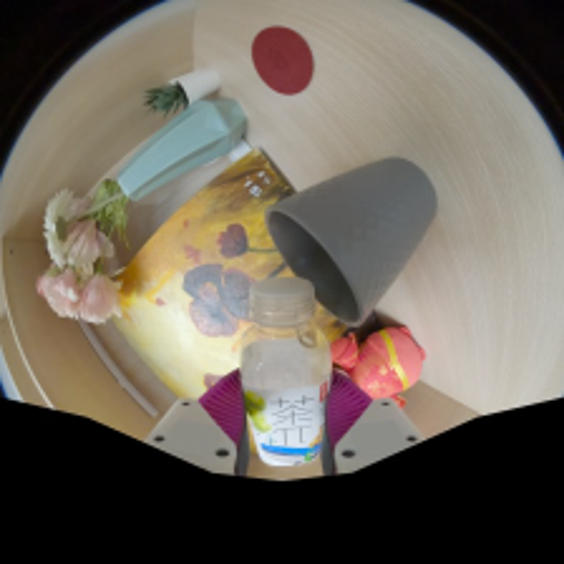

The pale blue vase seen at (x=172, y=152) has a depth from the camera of 223 mm.
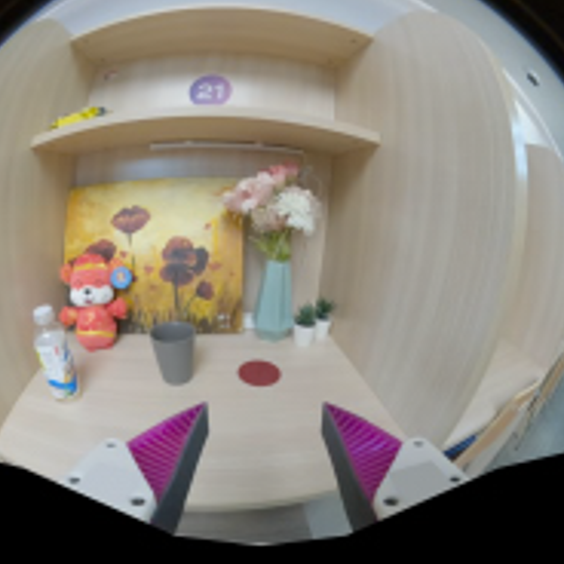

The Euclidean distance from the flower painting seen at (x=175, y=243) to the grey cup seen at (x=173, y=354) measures 301 mm.
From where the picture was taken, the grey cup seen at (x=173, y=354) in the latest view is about 429 mm away.
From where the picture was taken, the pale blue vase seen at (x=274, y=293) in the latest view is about 627 mm away.
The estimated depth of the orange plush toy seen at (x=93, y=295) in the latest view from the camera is 484 mm.
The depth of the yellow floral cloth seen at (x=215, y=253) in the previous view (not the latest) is 309 mm.
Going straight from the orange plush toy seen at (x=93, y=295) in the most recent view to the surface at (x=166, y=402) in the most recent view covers 293 mm.
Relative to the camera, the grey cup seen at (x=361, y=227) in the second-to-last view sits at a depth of 95 mm.
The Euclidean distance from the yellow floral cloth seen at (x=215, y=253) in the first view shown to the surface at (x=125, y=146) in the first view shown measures 341 mm.
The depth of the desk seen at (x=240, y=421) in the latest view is 397 mm.
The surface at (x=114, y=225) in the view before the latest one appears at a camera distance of 241 mm.
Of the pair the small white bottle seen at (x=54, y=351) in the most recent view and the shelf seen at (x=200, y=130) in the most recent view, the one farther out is the shelf.
